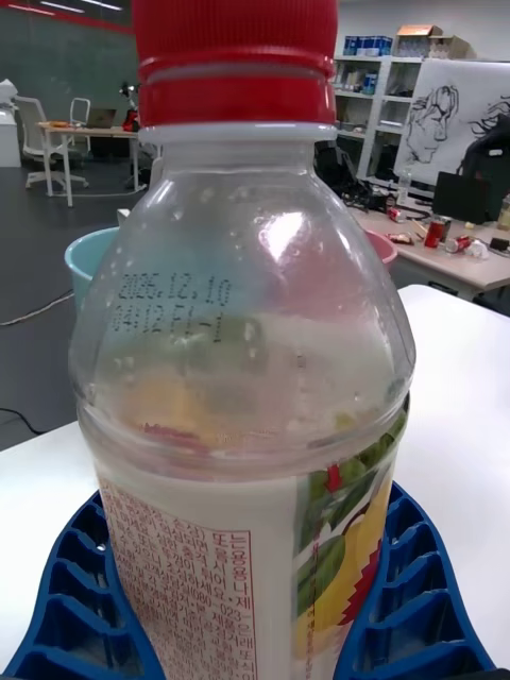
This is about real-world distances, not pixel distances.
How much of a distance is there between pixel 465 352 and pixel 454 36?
22.463ft

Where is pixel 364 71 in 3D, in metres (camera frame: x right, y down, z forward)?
(1.706, -4.129, 6.303)

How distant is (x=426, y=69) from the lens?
5.51m

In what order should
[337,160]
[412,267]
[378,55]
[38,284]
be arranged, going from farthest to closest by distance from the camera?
[378,55] → [38,284] → [412,267] → [337,160]

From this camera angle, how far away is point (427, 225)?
195.6cm

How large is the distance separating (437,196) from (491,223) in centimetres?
32.4

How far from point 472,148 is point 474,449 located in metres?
3.00

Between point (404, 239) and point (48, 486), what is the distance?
5.143ft

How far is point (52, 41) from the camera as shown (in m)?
5.40

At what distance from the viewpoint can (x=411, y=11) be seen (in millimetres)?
5940

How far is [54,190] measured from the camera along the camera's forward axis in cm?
467.7

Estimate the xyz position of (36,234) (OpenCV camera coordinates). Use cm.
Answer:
(-178.8, -89.2, 342.1)

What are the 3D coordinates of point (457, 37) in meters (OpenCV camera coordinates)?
(2.767, -4.127, 5.597)

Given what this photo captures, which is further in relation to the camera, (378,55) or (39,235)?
(378,55)

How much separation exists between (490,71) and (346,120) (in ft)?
7.26

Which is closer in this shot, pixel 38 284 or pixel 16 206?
pixel 38 284

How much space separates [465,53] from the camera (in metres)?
5.63

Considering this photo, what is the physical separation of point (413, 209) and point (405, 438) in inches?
82.02

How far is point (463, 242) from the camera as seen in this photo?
1.62 meters

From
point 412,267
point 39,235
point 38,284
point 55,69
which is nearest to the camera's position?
point 412,267

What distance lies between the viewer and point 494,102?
4932mm

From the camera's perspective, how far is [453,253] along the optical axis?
1.61m
